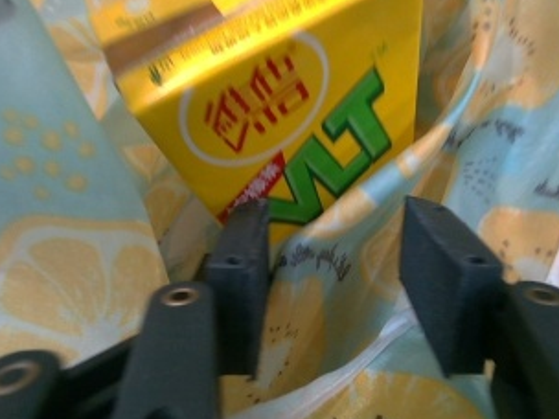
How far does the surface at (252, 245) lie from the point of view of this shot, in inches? 3.2 inches
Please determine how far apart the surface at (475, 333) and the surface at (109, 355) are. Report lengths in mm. 64 millimetres
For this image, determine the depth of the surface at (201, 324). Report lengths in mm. 64 millimetres
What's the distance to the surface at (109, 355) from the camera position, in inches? 2.7 inches
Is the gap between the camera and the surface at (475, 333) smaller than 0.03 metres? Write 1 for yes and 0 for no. 0
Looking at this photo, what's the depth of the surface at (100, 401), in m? 0.066 metres
